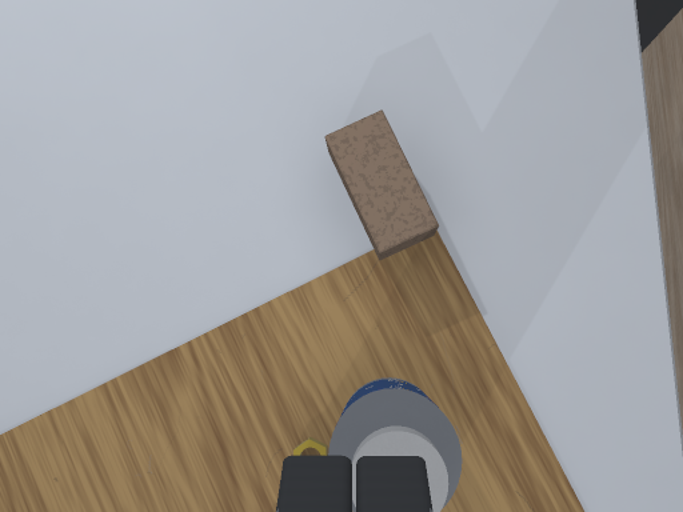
Input: Estimate depth: the nut at pixel (311, 444). Answer in a sentence.
Output: The distance from the camera to the nut at pixel (311, 444) is 32.7 cm.
Input: Estimate depth: the bottle at pixel (399, 439). Answer in a sentence.
Output: The distance from the camera to the bottle at pixel (399, 439) is 20.3 cm.
Input: Estimate depth: the point at (535, 126). Answer in a sentence.
Output: The distance from the camera to the point at (535, 126) is 35.2 cm.
Input: Estimate depth: the box at pixel (382, 184). Answer in a sentence.
Output: The distance from the camera to the box at pixel (382, 184) is 31.9 cm.
Input: Estimate depth: the point at (535, 474). Answer in a sentence.
Output: The distance from the camera to the point at (535, 474) is 32.8 cm.
Input: Estimate depth: the point at (224, 148). Answer in a sentence.
Output: The distance from the camera to the point at (224, 148) is 35.9 cm.
Input: Is the point at (535, 114) in excess of 10 cm from the lens?
Output: yes
Input: Need depth of the point at (334, 278) from the camera. Answer in a sentence.
Output: The point at (334, 278) sits 34.6 cm from the camera.
